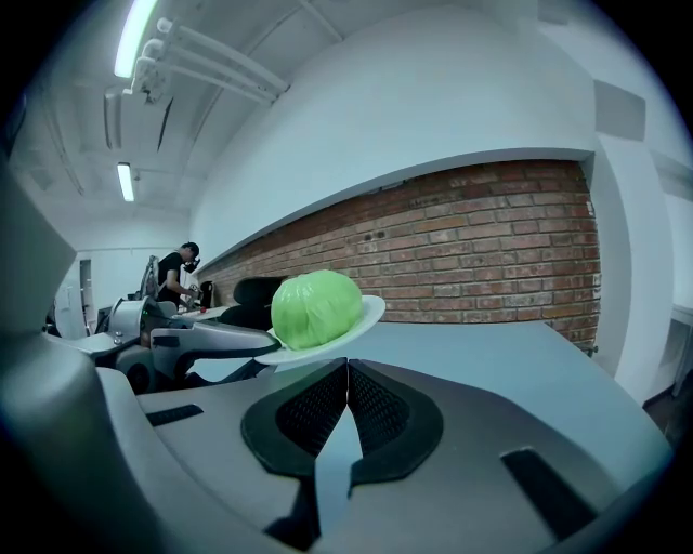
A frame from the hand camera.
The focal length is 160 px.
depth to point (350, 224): 86 cm.
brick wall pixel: (487, 250)
